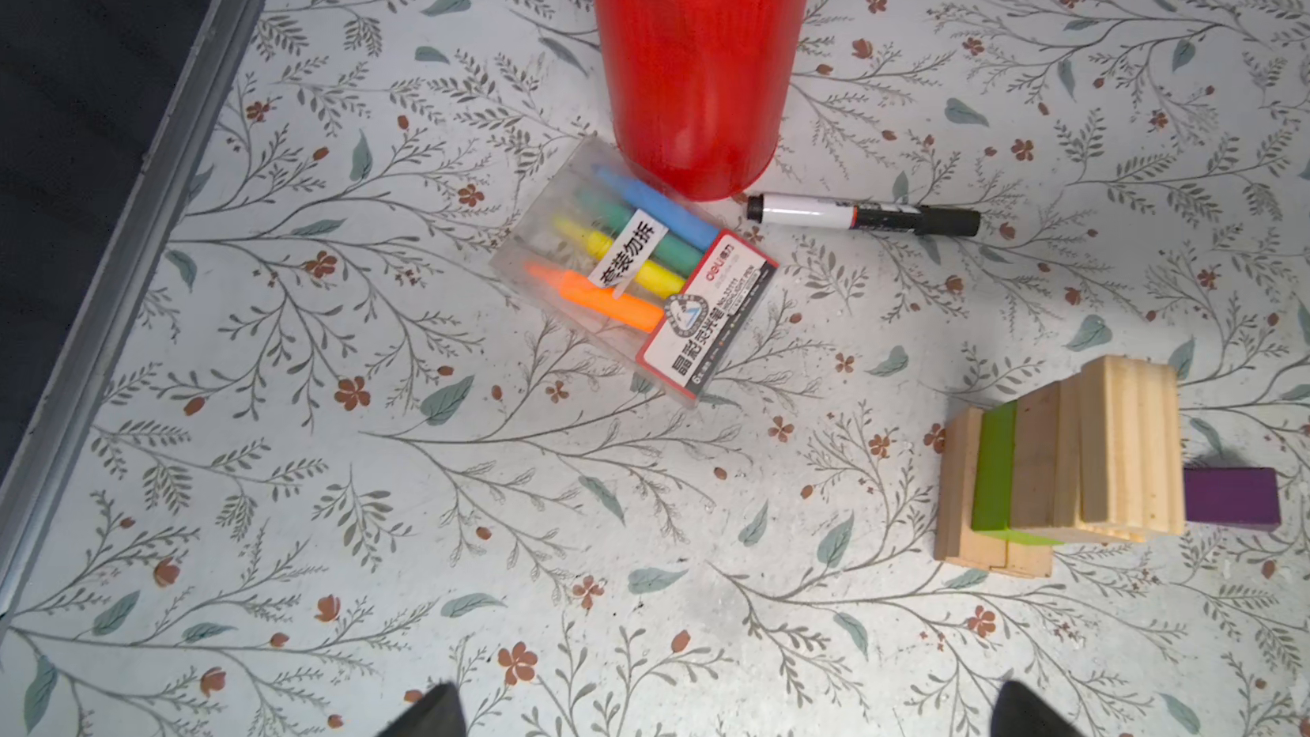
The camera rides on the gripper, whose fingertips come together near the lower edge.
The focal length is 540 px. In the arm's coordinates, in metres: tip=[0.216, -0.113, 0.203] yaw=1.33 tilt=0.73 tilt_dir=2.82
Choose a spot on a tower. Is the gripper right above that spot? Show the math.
Tower: at (1058, 470)
Going straight down, the gripper lands at: (694, 613)
Error right in the image ≈ 0.146 m
Error up in the image ≈ 0.057 m
Image right, in the arm's axes = (cos(yaw), sin(yaw)) = (cos(1.33), sin(1.33)) = (0.238, 0.971)
Image up, in the arm's axes = (-sin(yaw), cos(yaw)) = (-0.971, 0.238)
Move = error right × image right + error up × image up = 0.146 × (0.238, 0.971) + 0.057 × (-0.971, 0.238) = (-0.021, 0.155) m
Goal = tip + move = (0.216, -0.113) + (-0.021, 0.155) = (0.195, 0.042) m
Distance to move = √((-0.021)² + 0.155²) = 0.156 m
Lined up (within 0.02 m)? 0.156 ≥ 0.02, so no
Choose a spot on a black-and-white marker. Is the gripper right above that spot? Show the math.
Black-and-white marker: at (862, 214)
Going straight down, the gripper lands at: (694, 613)
Error right in the image ≈ 0.100 m
Error up in the image ≈ 0.214 m
Image right, in the arm's axes = (cos(yaw), sin(yaw)) = (cos(1.33), sin(1.33)) = (0.238, 0.971)
Image up, in the arm's axes = (-sin(yaw), cos(yaw)) = (-0.971, 0.238)
Move = error right × image right + error up × image up = 0.100 × (0.238, 0.971) + 0.214 × (-0.971, 0.238) = (-0.184, 0.148) m
Goal = tip + move = (0.216, -0.113) + (-0.184, 0.148) = (0.032, 0.035) m
Distance to move = √((-0.184)² + 0.148²) = 0.236 m
Lined up (within 0.02 m)? 0.236 ≥ 0.02, so no
